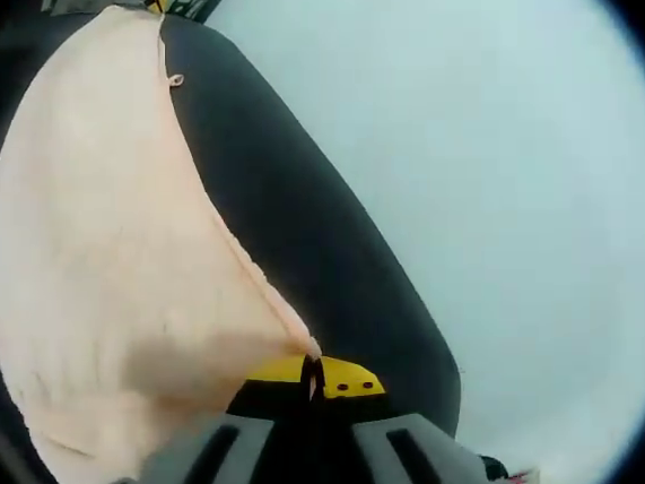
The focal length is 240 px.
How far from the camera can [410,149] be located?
0.348 m

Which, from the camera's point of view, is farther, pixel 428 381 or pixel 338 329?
pixel 428 381

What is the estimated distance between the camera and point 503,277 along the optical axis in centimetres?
29.5

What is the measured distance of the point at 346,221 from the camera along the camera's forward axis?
0.319 meters

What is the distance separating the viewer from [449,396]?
0.888 ft

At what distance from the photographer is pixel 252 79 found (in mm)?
403

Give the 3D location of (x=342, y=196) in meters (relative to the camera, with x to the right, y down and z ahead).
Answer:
(0.031, -0.070, 0.360)

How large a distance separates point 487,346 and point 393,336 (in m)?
0.234

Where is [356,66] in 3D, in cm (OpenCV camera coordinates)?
(6.6, -33.4, 36.0)

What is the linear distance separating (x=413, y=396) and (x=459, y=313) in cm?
19.0

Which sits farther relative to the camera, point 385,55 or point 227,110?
point 385,55

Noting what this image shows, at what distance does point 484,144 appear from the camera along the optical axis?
0.281 meters

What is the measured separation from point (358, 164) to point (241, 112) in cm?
21.6

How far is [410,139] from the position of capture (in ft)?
1.129

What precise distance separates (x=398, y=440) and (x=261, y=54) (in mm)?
704

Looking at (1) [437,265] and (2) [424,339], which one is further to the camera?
(1) [437,265]

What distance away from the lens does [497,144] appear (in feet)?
0.879
